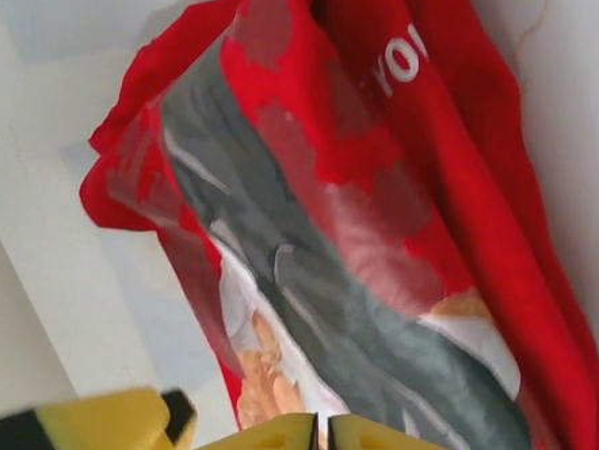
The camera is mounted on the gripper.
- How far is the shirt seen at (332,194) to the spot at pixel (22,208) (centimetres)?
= 47.6
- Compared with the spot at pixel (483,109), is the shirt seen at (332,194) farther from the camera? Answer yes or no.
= No
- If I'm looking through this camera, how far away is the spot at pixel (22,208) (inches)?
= 19.9
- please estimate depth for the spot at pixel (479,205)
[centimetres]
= 11.9
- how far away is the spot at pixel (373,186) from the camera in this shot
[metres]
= 0.112
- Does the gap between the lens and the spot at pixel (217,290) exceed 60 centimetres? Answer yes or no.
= No
